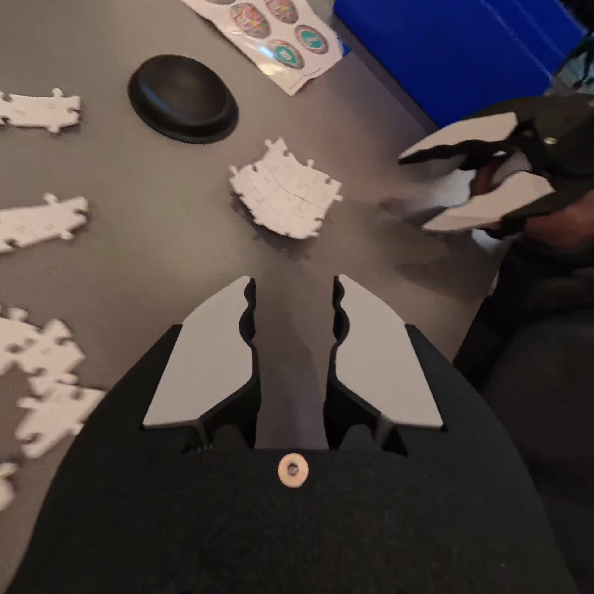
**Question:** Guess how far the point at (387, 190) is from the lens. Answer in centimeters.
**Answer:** 28.4 centimeters

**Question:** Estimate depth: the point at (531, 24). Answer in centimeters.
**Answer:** 35.6 centimeters

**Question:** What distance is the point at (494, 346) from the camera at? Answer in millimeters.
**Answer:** 271 millimeters

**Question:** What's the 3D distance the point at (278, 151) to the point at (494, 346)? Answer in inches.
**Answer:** 11.9 inches

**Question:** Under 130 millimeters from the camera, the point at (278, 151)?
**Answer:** no

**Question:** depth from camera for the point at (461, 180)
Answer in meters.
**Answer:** 0.336 meters

